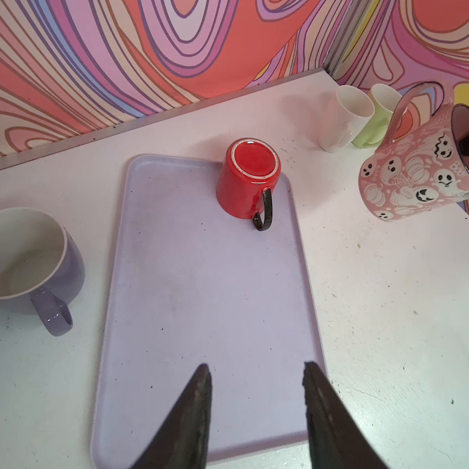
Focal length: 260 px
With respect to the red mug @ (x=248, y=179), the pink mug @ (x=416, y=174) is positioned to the right in the frame.
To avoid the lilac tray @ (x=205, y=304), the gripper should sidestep right.
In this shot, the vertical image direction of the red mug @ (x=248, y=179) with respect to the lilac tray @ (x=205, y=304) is up.
